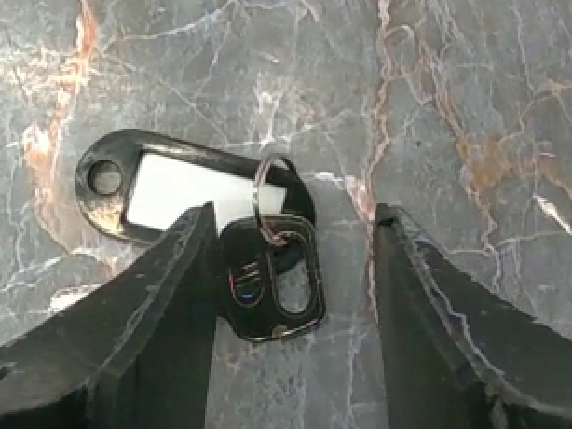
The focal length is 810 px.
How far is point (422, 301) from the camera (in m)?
0.098
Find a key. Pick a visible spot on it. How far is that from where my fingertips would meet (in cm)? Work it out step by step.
Where the fingertips would meet: at (294, 222), depth: about 15.0 cm
Key: at (256, 310), depth: about 15.8 cm
Ahead = object depth - fingertip depth = 15.8 - 15.0 = 0.8 cm
Right of the fingertips: about -0.8 cm
Down from the fingertips: about 1.8 cm
Straight-line distance = sqrt(ahead^2 + right^2 + down^2) = sqrt(0.8^2 + (-0.8)^2 + 1.8^2) = 2.1 cm
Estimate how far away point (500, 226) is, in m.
0.167
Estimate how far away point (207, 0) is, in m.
0.173
